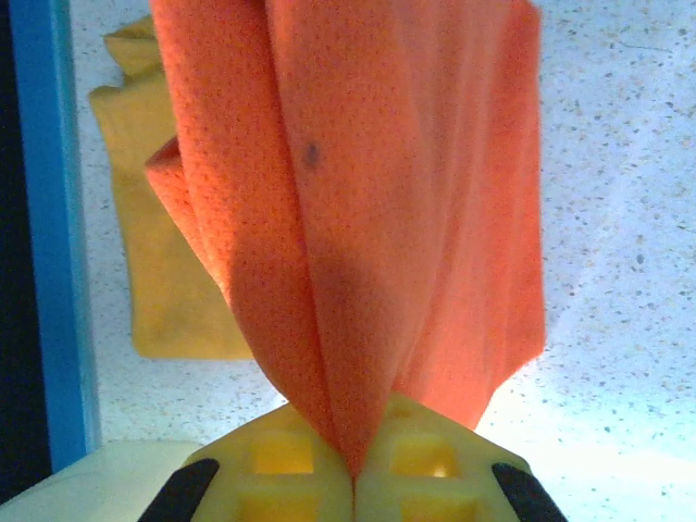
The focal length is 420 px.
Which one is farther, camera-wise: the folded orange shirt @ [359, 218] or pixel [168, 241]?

pixel [168, 241]

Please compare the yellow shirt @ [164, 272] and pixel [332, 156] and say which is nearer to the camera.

pixel [332, 156]

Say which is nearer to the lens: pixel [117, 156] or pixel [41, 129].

pixel [117, 156]

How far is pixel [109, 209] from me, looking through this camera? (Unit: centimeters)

33.1 cm

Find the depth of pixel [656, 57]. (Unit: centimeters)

23.1 cm

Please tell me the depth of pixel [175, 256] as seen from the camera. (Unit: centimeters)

29.4 cm

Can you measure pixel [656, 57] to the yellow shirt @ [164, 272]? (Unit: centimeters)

32.9 cm

